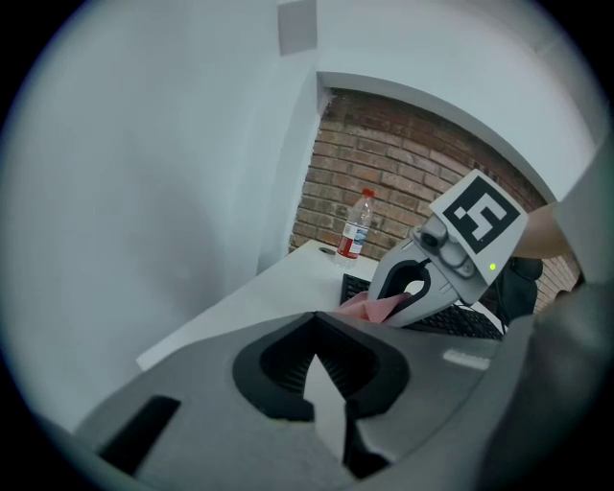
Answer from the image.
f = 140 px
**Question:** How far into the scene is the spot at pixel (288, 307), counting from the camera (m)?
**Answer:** 0.199

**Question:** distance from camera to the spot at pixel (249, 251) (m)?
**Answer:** 0.473

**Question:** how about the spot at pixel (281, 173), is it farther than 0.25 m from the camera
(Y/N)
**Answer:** Y

